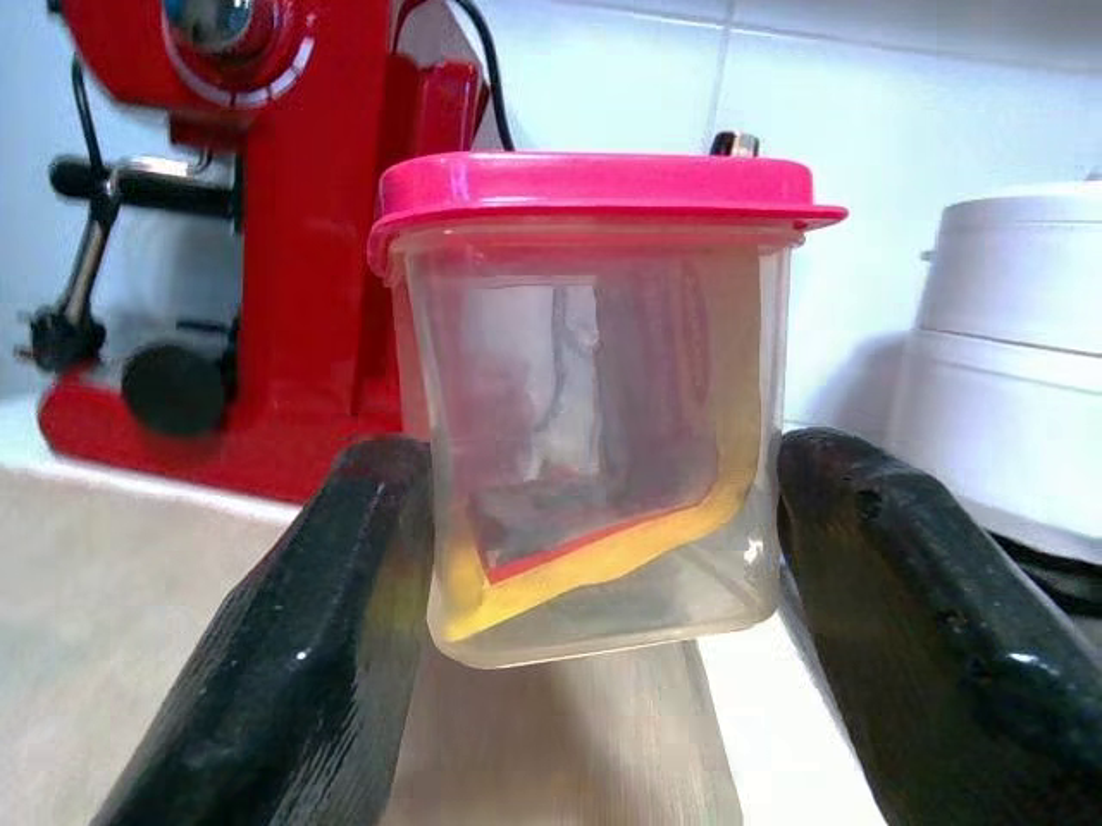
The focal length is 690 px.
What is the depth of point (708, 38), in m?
0.515
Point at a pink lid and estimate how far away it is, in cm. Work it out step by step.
Position in the image: (457, 184)
Opposite edges: (377, 217), (810, 173)
Apparent size = √((810 - 377)² + (217 - 173)²) = 435 px
True size ≈ 6.4 cm
Distance = focal length × true size / apparent size = 690 × 6.4 / 435 = 10.2 cm
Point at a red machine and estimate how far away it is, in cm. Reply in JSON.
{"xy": [297, 86], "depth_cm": 32.7}
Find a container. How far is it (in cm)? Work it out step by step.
Position in the image: (591, 300)
Opposite edges: (606, 155), (606, 649)
Apparent size = 649 - 155 = 494 px
True size ≈ 7.4 cm
Distance = focal length × true size / apparent size = 690 × 7.4 / 494 = 10.3 cm
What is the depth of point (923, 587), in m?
0.062
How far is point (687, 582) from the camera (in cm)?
10.9
